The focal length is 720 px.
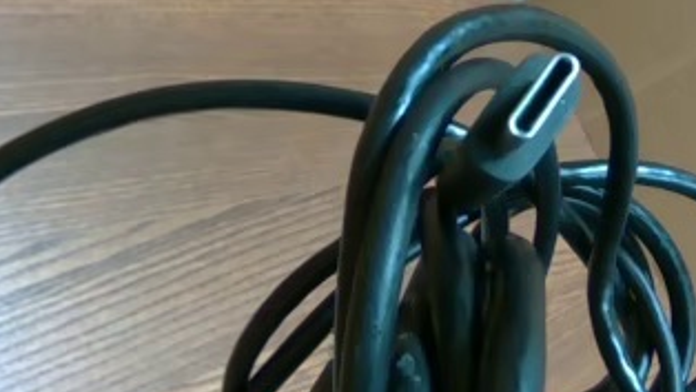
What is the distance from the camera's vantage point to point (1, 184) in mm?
498

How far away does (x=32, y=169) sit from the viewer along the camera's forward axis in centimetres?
51.7

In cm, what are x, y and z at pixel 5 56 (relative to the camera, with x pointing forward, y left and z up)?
(54.0, 24.5, 10.2)

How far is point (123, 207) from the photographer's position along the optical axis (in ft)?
1.791

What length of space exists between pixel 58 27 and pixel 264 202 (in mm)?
212

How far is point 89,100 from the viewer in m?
0.565

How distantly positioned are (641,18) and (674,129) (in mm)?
161

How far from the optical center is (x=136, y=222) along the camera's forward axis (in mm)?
548

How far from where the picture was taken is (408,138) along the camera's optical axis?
79 mm

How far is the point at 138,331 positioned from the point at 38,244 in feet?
0.285

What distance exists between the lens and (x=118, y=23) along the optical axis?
612 millimetres

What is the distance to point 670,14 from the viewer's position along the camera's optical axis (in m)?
0.916

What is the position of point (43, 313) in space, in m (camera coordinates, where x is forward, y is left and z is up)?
(0.485, 0.191, -0.073)

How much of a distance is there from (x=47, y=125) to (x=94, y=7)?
0.596ft

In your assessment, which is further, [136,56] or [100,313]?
[136,56]

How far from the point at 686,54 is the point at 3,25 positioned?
792 millimetres

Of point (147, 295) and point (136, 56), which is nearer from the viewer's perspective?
point (147, 295)

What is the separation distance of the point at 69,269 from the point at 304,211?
207 millimetres

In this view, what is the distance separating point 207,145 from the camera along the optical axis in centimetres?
61.4

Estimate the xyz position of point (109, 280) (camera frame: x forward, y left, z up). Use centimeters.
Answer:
(51.9, 16.1, -5.7)
